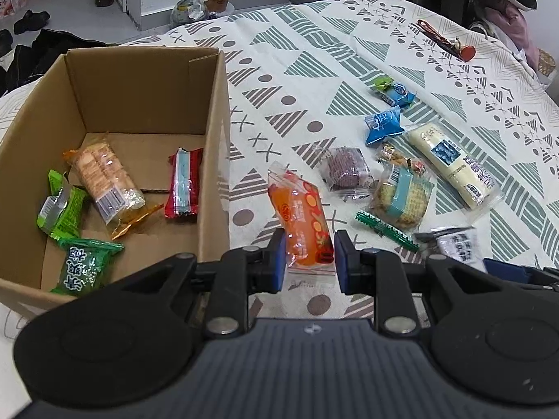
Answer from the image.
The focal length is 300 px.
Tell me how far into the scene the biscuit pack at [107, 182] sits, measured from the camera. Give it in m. approx. 0.199 meters
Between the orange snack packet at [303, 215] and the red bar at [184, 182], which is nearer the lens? the orange snack packet
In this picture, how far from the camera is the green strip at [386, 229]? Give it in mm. approx. 255 millimeters
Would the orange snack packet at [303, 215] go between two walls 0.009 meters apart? no
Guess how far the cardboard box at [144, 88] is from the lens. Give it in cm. approx. 23.3 centimeters
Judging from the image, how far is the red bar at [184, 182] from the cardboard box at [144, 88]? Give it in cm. approx. 9.5 centimeters
